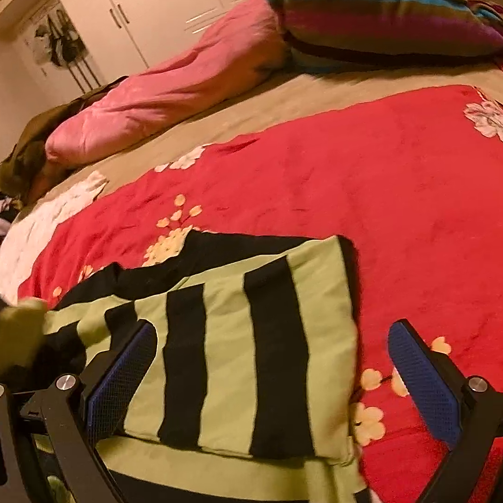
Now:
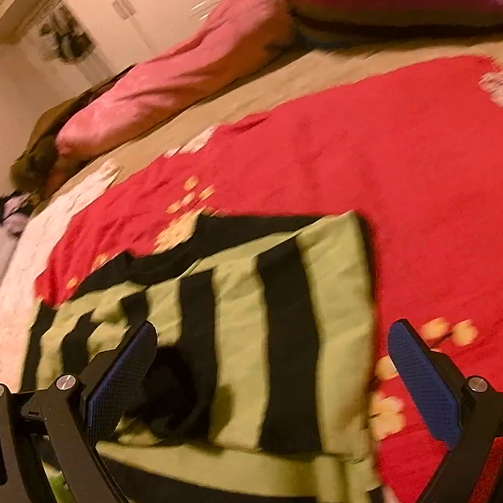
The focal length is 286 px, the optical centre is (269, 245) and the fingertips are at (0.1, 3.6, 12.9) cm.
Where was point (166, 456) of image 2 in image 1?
[156, 463]
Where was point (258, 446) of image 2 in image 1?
[249, 452]
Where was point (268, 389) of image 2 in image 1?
[257, 400]
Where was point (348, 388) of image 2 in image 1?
[335, 398]
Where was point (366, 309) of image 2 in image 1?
[350, 326]
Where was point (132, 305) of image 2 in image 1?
[118, 317]
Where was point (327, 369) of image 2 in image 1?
[314, 381]
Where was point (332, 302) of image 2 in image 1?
[319, 319]
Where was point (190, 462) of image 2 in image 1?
[181, 469]
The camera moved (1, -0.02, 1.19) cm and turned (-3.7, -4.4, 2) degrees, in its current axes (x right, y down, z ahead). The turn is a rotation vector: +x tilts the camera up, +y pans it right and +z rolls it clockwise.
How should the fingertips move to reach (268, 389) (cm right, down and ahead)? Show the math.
In image 1: (257, 400)
Lens distortion: too large to triangulate
Depth by eye: about 17.6 cm
Right of the camera: about -0.1 cm
Down from the camera: about 9.7 cm
From the fingertips = (right, down, depth) - fingertips = (-0.1, 9.7, 17.6) - (0.1, 3.6, 12.9) = (-0.2, 6.1, 4.7) cm
Would the fingertips close on that exact spot? no
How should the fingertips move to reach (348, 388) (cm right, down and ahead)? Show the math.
In image 1: (335, 398)
Lens distortion: large, but it mostly cancels out here
With the camera's turn undone = (335, 398) rotated by (3.7, 4.4, -2) degrees = (361, 375)
Shift in x = 361 - 348 = 13 px
Pixels from centre = 361 - 269 = 92 px
Depth = (focal length * move right - pixels from centre * move ahead) / shift = (286 * 1 - 92 * 1.19) / 13 = (286 - 109.48) / 13 = 176.52 / 13 = 13.6 cm
Right of the camera: about 4.2 cm
Down from the camera: about 7.7 cm
From the fingertips = (right, down, depth) - fingertips = (4.2, 7.7, 13.6) - (0.1, 3.6, 12.9) = (4.1, 4.1, 0.7) cm
Would the fingertips close on that exact spot? no
